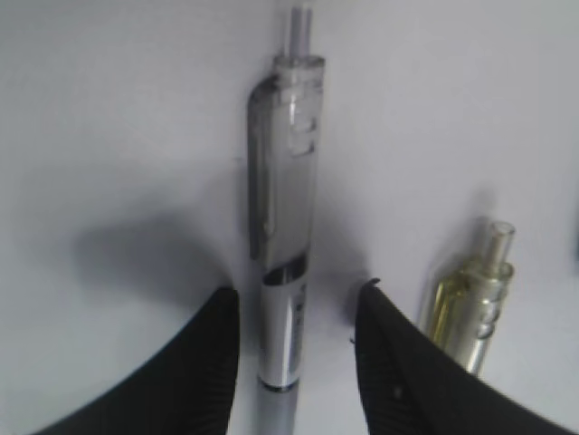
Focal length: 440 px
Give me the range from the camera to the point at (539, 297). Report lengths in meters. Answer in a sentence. The point at (539, 297) sits 0.125 meters from the camera.
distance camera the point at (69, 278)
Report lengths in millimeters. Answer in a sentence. The point at (69, 278) sits 110 millimeters from the camera.
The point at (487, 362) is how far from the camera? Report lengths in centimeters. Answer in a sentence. The camera sees the point at (487, 362) at a depth of 13.3 centimeters.
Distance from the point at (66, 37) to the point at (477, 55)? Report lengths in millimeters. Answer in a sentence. The Euclidean distance from the point at (477, 55) to the point at (66, 37) measures 84 millimeters.
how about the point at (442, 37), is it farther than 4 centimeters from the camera yep
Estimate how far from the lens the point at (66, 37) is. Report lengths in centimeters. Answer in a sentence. The point at (66, 37) has a depth from the camera of 8.7 centimeters.
